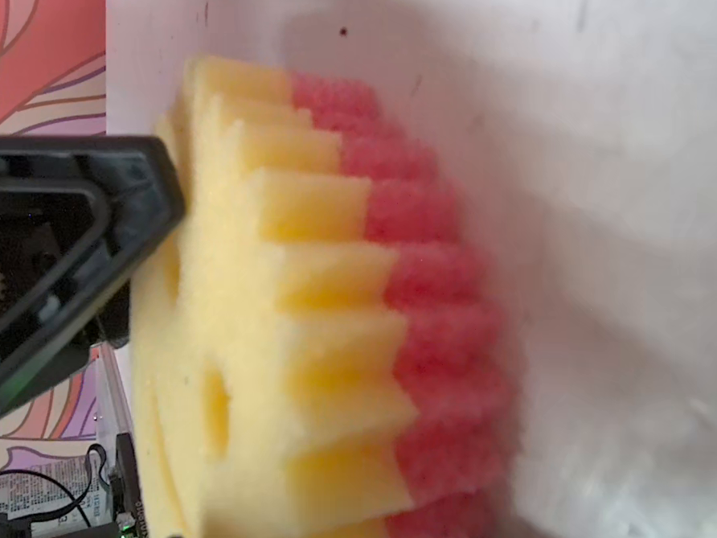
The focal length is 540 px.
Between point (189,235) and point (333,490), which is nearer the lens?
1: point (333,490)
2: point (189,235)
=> 1: point (333,490)
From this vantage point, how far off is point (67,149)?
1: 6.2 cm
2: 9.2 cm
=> 2: 9.2 cm
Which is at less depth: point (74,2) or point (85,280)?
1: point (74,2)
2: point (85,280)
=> 2: point (85,280)
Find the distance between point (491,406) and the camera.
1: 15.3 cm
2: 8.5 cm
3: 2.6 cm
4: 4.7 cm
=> 2: 8.5 cm
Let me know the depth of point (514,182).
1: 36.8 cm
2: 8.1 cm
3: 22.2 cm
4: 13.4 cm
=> 2: 8.1 cm
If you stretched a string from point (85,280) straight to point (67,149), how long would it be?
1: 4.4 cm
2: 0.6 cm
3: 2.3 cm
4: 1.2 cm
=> 3: 2.3 cm
